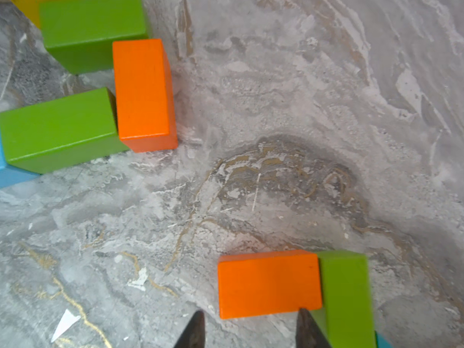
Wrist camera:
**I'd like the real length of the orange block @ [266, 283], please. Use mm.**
60 millimetres.

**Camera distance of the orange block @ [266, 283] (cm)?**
14.7 centimetres.

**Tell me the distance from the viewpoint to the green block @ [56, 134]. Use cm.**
14.6 centimetres.

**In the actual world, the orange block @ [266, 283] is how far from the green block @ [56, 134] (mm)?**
145 millimetres.

